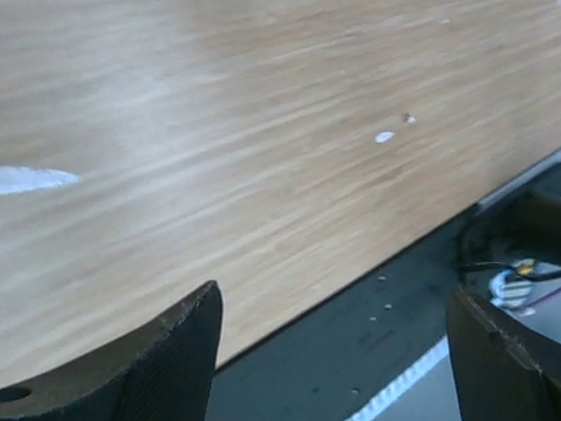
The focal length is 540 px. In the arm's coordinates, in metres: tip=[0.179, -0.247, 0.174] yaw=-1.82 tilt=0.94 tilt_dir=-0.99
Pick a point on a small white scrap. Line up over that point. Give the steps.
Small white scrap: at (8, 178)
Going straight down, the gripper lands at: (114, 209)
Error right in the image: about -0.044 m
Error up in the image: about 0.020 m
Image right, in the arm's axes = (cos(yaw), sin(yaw)) = (cos(-1.82), sin(-1.82)) = (-0.247, -0.969)
Image up, in the arm's axes = (-sin(yaw), cos(yaw)) = (0.969, -0.247)
Move = error right * image right + error up * image up = -0.044 * (-0.247, -0.969) + 0.020 * (0.969, -0.247) = (0.030, 0.038) m
Target = tip + move = (0.179, -0.247) + (0.030, 0.038) = (0.209, -0.209) m
Length of the move = sqrt(0.030^2 + 0.038^2) = 0.048 m
Lined up to begin with (within 0.02 m)? 0.048 >= 0.02, so no
